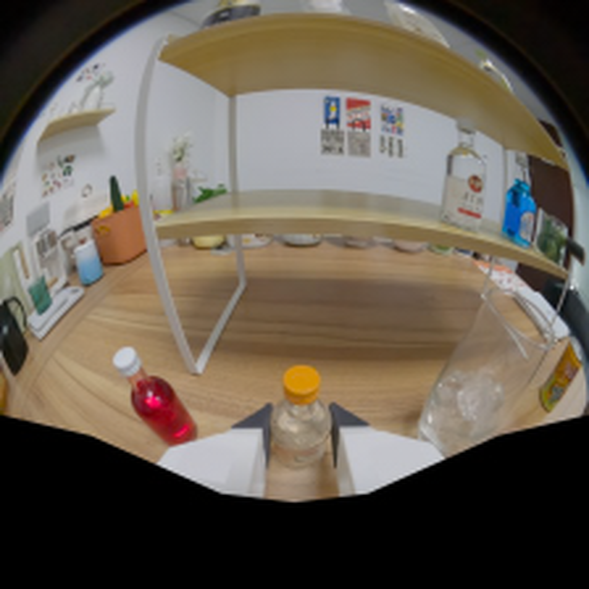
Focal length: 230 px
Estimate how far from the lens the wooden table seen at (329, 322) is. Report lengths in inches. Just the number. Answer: 11.9
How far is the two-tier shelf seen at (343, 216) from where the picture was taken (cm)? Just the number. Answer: 13.0
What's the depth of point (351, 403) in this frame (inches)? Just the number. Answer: 7.6
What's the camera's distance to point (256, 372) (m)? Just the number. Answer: 0.228
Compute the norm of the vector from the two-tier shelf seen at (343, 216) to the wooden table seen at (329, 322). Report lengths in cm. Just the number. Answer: 19.1
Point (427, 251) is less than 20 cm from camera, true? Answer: Nope
